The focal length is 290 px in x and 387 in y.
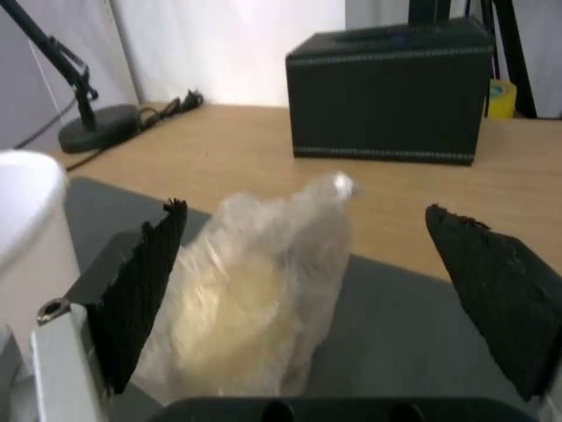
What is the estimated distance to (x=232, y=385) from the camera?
0.141 m

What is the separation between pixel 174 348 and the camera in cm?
13.9

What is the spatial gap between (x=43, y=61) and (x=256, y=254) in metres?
1.014

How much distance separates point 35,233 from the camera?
13.5 cm

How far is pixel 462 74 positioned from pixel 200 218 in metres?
0.276

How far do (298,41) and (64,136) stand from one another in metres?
0.444

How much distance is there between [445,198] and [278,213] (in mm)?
199

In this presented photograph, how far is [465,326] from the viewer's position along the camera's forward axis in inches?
7.09

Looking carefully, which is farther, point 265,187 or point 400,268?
point 265,187

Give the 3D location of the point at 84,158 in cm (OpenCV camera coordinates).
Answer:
(-34.7, -6.7, 49.4)

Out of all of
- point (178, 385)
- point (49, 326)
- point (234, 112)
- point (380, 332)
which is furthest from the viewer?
point (234, 112)

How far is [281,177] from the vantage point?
0.342 meters

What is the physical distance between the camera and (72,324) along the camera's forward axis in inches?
2.56

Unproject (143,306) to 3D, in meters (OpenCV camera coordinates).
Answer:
(-0.044, 0.023, 0.090)

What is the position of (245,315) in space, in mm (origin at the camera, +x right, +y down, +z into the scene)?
(-18, 39, 140)

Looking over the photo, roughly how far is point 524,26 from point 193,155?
261.4cm

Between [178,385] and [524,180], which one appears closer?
[178,385]

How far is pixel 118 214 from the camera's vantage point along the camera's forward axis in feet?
1.089

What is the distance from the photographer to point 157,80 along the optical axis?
2.214ft

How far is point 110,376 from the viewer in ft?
0.250

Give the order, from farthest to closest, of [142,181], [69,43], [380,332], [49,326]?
[69,43] → [142,181] → [380,332] → [49,326]

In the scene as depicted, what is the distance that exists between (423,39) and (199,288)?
0.292m

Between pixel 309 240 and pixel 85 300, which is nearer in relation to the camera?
pixel 85 300
